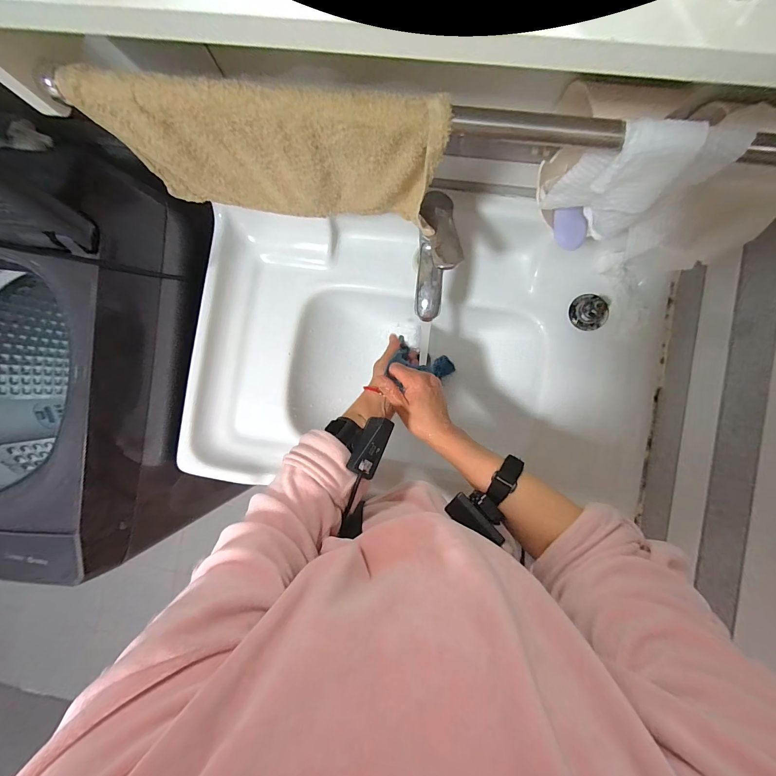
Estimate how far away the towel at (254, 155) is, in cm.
34.2
